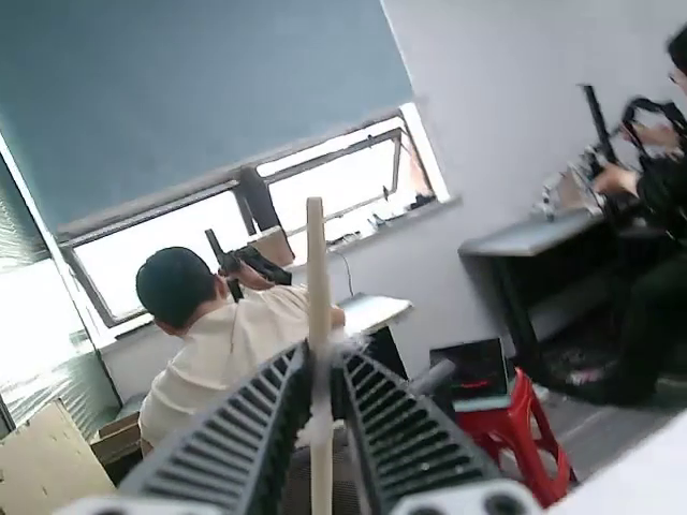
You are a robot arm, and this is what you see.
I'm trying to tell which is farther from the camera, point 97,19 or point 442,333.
point 442,333

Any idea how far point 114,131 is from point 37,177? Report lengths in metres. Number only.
0.35

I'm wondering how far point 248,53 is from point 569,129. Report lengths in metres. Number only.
1.73

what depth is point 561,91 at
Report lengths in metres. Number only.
2.60

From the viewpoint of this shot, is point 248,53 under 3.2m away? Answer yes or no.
yes

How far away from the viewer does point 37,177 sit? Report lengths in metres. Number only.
1.96

